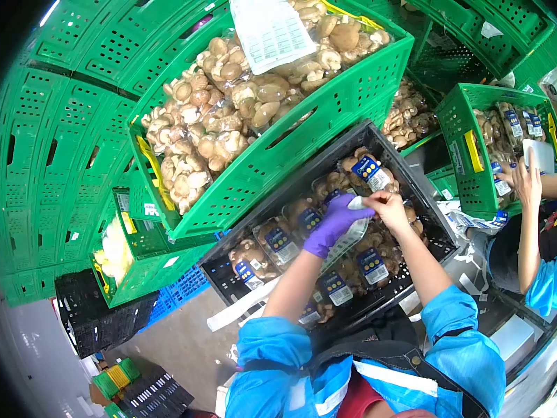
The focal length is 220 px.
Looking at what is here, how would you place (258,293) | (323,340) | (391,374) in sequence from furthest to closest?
(258,293) → (323,340) → (391,374)

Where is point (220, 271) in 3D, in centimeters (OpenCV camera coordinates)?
(-18.3, 18.9, 62.8)

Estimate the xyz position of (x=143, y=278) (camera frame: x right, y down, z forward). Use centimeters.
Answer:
(-70.1, 33.9, 90.1)

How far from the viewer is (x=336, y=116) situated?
397mm

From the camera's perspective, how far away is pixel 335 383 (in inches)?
6.98

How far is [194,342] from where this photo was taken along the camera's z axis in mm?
1561

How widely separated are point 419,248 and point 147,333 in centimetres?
250.9

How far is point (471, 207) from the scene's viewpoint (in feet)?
1.432

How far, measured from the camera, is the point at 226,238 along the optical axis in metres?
0.529

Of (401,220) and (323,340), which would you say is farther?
(323,340)

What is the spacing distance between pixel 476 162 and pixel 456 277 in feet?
2.639

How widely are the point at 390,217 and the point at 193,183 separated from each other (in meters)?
0.380

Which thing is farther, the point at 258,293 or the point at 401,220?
the point at 258,293

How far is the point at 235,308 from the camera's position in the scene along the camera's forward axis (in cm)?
53.6

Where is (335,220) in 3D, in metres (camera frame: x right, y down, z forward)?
(0.109, 0.022, 0.402)

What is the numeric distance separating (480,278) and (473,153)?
0.846 meters

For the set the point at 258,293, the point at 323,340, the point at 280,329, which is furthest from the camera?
the point at 258,293

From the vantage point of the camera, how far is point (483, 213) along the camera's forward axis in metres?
0.376

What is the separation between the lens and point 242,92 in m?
0.356

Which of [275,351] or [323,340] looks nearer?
[275,351]

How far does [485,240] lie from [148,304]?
2.225 m

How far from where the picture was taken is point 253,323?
30.4 centimetres

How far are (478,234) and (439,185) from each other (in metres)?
0.320
